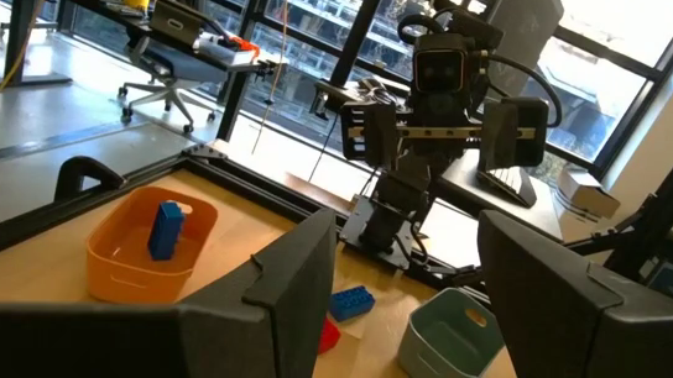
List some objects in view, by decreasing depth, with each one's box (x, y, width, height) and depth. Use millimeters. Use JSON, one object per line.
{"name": "cardboard box", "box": [552, 190, 50, 51], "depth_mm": 3166}
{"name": "cardboard box", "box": [558, 169, 62, 50], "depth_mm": 3136}
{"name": "green plastic bin", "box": [398, 288, 106, 90], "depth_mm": 568}
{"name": "blue toy brick", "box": [329, 287, 46, 35], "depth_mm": 534}
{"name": "blue toy brick", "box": [148, 201, 36, 60], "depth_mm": 480}
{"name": "orange plastic bin", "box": [87, 187, 131, 117], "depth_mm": 383}

